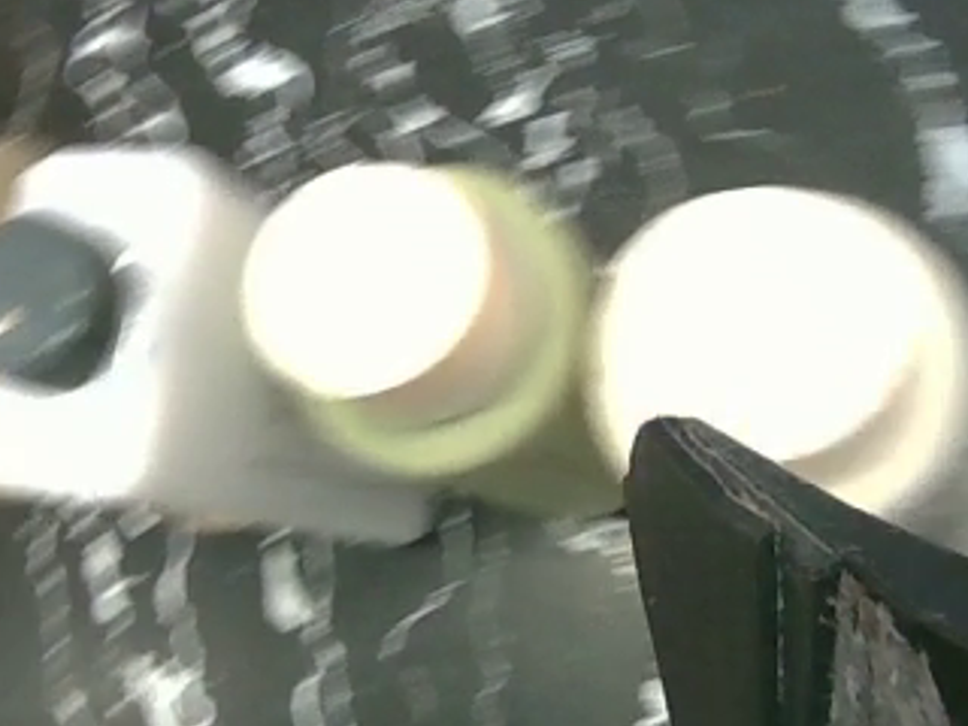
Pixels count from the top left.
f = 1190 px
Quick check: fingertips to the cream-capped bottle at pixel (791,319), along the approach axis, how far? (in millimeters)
38
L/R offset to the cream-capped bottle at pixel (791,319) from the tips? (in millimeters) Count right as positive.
+78
